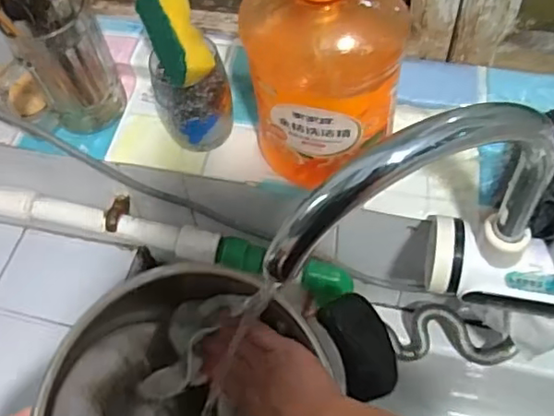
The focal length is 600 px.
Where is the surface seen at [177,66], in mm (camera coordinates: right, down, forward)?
(-78, -112, 464)

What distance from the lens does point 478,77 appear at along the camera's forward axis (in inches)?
22.25

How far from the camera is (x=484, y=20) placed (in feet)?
1.724

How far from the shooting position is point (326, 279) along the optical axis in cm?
59.4

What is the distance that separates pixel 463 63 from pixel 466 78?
0.020 metres

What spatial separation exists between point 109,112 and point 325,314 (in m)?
0.289

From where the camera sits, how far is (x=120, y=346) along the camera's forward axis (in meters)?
0.540

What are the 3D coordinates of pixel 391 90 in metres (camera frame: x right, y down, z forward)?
(0.085, -0.088, 0.443)

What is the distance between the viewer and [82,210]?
622 millimetres

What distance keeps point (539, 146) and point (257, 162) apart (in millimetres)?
266

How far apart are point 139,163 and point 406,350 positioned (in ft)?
1.145

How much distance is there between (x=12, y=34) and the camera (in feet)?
1.613

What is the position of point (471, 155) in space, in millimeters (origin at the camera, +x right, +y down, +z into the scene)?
(176, -49, 552)

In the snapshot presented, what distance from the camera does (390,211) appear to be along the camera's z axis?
0.546m

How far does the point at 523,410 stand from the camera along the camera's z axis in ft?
2.812

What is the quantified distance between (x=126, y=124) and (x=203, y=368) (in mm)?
250

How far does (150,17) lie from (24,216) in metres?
0.266

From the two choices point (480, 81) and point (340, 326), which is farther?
point (480, 81)
